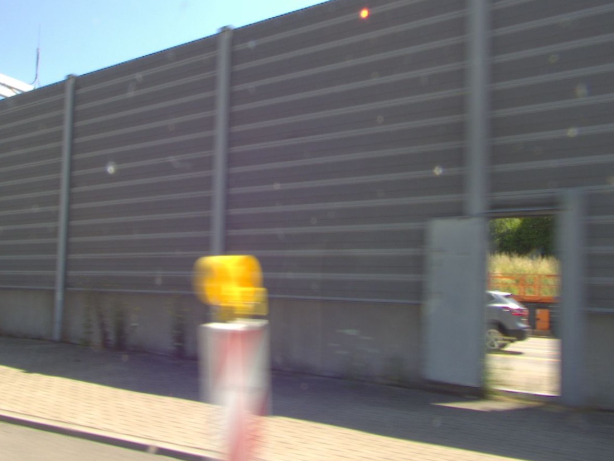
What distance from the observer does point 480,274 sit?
6.88m

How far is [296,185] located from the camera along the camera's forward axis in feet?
27.6

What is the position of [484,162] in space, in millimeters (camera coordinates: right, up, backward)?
(2145, 802, -7150)

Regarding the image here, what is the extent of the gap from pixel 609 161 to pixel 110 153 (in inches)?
322

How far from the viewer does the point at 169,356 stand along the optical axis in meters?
9.13

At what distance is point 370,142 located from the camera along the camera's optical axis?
793 cm

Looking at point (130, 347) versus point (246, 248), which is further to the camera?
point (130, 347)

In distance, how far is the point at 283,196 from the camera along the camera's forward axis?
851 cm

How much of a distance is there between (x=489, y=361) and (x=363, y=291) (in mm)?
1788

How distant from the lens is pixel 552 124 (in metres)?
6.95

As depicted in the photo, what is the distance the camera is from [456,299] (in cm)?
699

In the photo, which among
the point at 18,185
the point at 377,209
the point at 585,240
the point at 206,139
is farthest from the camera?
the point at 18,185

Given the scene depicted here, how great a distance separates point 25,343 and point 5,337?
1.21m

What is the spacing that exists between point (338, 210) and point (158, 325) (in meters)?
3.82

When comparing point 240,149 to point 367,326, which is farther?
point 240,149

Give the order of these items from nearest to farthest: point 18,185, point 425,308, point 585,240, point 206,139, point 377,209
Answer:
point 585,240, point 425,308, point 377,209, point 206,139, point 18,185

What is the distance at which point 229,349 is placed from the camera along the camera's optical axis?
8599 mm

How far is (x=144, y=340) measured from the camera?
31.0 feet

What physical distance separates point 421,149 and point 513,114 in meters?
1.15

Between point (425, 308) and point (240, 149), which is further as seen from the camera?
point (240, 149)

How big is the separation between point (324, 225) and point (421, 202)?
4.57 ft

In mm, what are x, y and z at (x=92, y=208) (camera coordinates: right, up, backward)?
(-4297, 436, -10524)

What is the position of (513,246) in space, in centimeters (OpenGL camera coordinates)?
(2021, -160, -5766)
